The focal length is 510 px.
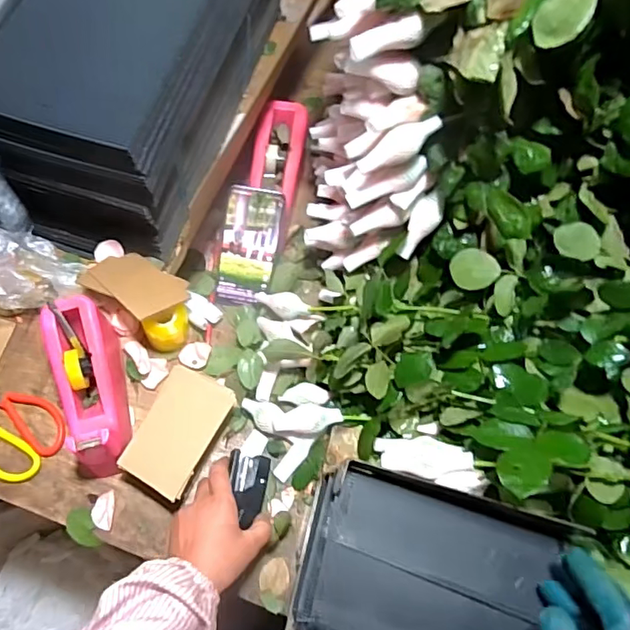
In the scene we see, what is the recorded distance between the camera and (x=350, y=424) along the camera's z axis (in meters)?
0.646

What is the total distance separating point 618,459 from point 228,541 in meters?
0.392

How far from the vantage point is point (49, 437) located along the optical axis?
59.7 centimetres

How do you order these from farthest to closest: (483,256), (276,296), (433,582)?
(276,296) > (483,256) > (433,582)

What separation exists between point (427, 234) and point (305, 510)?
35.6 centimetres

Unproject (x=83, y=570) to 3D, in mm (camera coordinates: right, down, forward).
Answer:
(-526, 581, 1061)

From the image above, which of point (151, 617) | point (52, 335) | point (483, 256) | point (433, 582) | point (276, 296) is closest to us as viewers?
point (151, 617)

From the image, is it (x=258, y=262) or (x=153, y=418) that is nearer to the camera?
(x=153, y=418)

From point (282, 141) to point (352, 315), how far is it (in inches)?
10.75

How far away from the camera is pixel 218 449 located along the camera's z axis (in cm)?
63.3

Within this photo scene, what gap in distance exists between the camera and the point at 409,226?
0.635m

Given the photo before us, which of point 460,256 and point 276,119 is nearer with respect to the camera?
point 460,256

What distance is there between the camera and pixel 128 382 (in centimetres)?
64.0

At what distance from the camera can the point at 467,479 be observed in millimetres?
543

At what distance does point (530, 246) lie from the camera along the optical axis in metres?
0.689

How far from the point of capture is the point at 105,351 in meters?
0.603

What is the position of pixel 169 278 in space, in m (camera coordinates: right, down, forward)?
(-0.198, -0.049, 0.665)

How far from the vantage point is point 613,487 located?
565mm

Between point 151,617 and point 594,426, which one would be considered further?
point 594,426

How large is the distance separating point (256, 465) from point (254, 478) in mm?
14

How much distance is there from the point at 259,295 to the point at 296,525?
0.973 ft

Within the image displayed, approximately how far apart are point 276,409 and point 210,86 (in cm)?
44.4

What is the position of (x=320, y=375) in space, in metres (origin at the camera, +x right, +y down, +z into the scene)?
(0.000, 0.076, 0.653)
